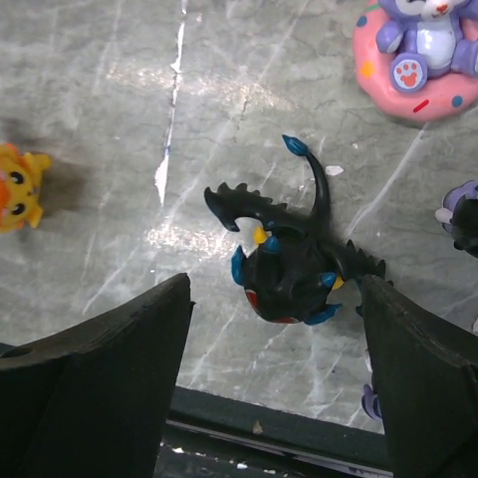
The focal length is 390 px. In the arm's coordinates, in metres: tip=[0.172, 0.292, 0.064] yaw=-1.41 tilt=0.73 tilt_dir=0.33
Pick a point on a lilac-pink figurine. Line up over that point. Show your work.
Lilac-pink figurine: at (422, 30)
Where the gripper would land: (275, 285)
Error right in the image ≈ 0.053 m
Error up in the image ≈ 0.096 m
Image right, in the arm's axes = (cos(yaw), sin(yaw)) = (cos(-1.41), sin(-1.41)) = (0.160, -0.987)
Image up, in the arm's axes = (-sin(yaw), cos(yaw)) = (0.987, 0.160)
Move = error right × image right + error up × image up = 0.053 × (0.160, -0.987) + 0.096 × (0.987, 0.160) = (0.103, -0.037) m
Target = tip + move = (0.172, 0.292) + (0.103, -0.037) = (0.275, 0.255) m
Length of the move = √(0.103² + (-0.037)²) = 0.109 m
Lined up already (within 0.02 m)? 0.109 ≥ 0.02, so no
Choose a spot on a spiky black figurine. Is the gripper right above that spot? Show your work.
Spiky black figurine: at (298, 263)
Where the gripper would land: (275, 285)
Error right in the image ≈ 0.007 m
Error up in the image ≈ 0.007 m
Image right, in the arm's axes = (cos(yaw), sin(yaw)) = (cos(-1.41), sin(-1.41)) = (0.160, -0.987)
Image up, in the arm's axes = (-sin(yaw), cos(yaw)) = (0.987, 0.160)
Move = error right × image right + error up × image up = 0.007 × (0.160, -0.987) + 0.007 × (0.987, 0.160) = (0.008, -0.006) m
Target = tip + move = (0.172, 0.292) + (0.008, -0.006) = (0.180, 0.286) m
Length of the move = √(0.008² + (-0.006)²) = 0.010 m
Lined up (within 0.02 m)? 0.010 < 0.02, so yes
